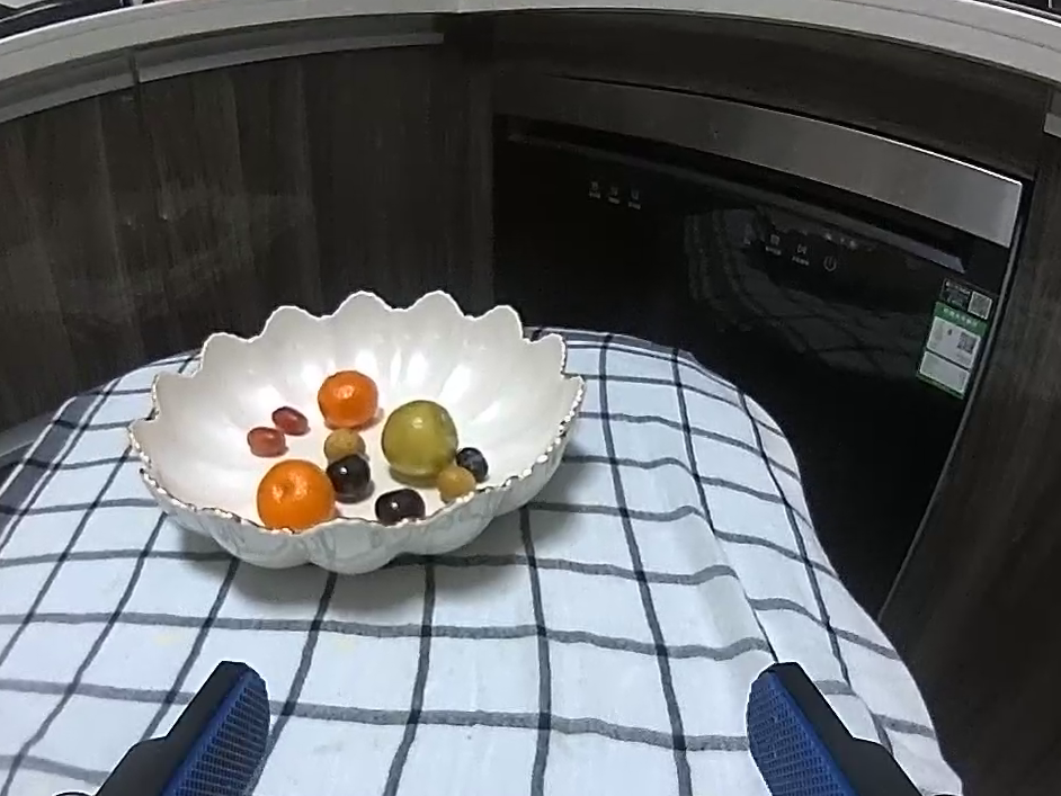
Moving the bowl seen at (507, 385) over to the larger orange seen at (294, 497) requires a horizontal shift in the frame to the left.
For horizontal centring in the image, the dark grape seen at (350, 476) has to move to the right.
As the camera sees it, getting the yellow-green round fruit seen at (419, 441) to the bowl seen at (507, 385) takes a move of 5 centimeters to the right, 4 centimeters up and 7 centimeters forward.
